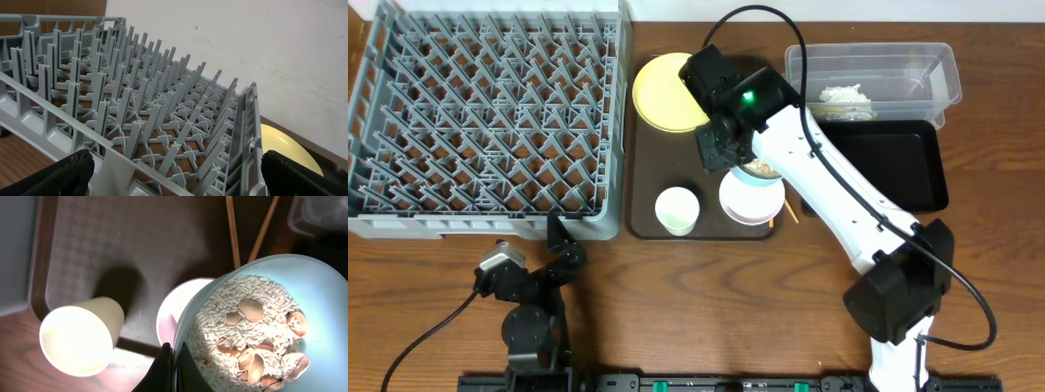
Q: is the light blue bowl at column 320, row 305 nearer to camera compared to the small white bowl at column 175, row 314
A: Yes.
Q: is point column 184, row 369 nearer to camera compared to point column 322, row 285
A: Yes.
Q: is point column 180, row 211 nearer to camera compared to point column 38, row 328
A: Yes.
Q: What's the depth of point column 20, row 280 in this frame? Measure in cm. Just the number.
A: 23
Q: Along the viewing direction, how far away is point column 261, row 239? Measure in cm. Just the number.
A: 24
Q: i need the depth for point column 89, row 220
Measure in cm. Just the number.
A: 23
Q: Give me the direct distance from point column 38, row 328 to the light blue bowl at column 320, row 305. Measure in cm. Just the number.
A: 35
